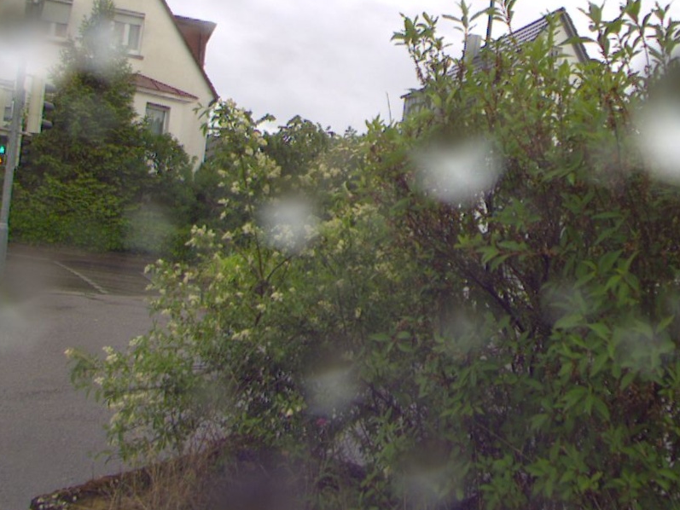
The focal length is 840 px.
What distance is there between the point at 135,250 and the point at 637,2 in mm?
23965

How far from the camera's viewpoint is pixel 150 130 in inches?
1027

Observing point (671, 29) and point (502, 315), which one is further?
point (502, 315)

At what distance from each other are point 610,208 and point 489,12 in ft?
2.13

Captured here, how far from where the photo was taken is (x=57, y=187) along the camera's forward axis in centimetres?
2431

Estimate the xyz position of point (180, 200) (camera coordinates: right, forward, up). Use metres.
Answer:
(-4.80, 25.43, 1.57)

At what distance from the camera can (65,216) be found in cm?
2447

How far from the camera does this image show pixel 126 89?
2522cm

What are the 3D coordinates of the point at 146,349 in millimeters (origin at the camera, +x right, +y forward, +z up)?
(-1838, 8088, -863)

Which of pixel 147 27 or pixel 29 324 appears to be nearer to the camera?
pixel 29 324

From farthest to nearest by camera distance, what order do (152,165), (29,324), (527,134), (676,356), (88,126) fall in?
1. (152,165)
2. (88,126)
3. (29,324)
4. (527,134)
5. (676,356)

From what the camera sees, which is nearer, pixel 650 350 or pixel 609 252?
pixel 650 350

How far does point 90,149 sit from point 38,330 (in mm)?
17305

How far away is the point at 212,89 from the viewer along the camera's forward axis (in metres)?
28.3

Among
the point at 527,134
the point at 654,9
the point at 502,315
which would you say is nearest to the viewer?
the point at 654,9

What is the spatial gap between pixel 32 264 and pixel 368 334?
18.4 metres

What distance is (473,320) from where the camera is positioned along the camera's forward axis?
108 inches

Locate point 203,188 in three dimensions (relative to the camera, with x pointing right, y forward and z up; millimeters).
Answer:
(-4243, 26317, 2010)

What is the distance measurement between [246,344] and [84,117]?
1757 centimetres

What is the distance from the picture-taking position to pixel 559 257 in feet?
7.32

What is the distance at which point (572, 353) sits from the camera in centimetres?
236

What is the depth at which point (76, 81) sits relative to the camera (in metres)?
24.3

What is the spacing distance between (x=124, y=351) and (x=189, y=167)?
18979mm
